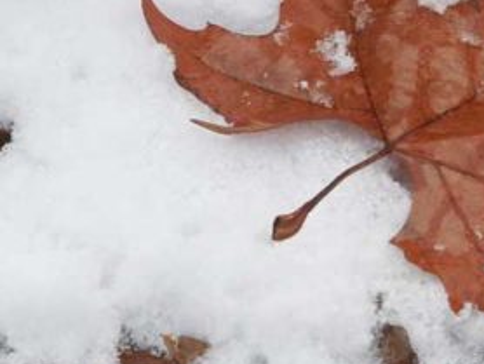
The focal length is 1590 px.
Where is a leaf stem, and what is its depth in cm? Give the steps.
Position in the image: (307, 208)
Opposite edges: (272, 237), (390, 143)
Apparent span = √((390 - 272)² + (237 - 143)²) = 151 px
Real span ≈ 4.2 cm
Depth = focal length × real span / apparent span = 1590 × 4.2 / 151 = 44.2 cm
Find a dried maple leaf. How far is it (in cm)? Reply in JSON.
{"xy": [467, 98], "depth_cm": 44.1}
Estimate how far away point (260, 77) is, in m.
0.44
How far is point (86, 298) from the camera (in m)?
0.45
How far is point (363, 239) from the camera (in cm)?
45.7
